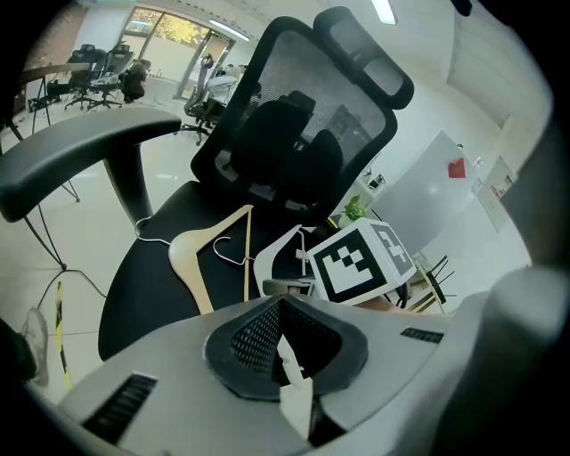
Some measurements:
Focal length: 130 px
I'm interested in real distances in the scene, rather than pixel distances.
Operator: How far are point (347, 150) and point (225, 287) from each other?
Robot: I get 478 millimeters.
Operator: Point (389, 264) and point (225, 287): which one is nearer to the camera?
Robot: It's point (389, 264).
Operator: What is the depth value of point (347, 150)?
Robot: About 361 millimeters.
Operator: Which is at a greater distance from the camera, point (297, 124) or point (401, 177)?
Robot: That would be point (401, 177).
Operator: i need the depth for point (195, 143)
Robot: The depth is 1545 millimeters.
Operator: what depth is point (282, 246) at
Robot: Roughly 360 millimeters.
